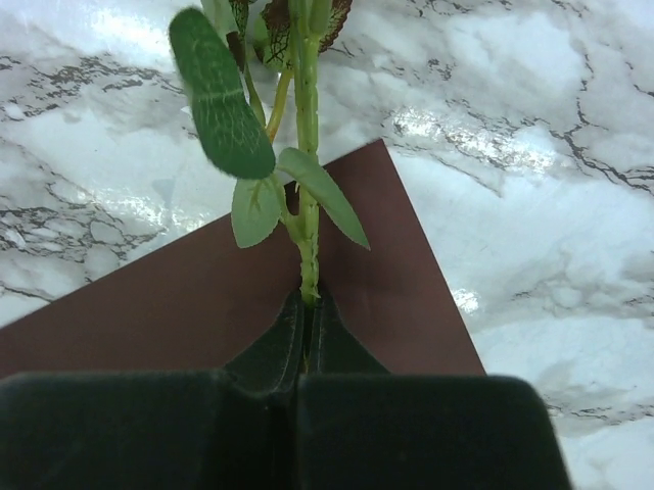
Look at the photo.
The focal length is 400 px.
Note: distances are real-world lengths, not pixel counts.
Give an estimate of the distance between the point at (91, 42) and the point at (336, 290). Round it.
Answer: 11 cm.
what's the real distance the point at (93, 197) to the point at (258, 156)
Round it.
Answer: 9 cm.
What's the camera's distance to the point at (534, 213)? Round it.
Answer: 14 cm.
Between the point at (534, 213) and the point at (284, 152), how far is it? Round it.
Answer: 9 cm.
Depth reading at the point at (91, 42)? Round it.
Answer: 12 cm.
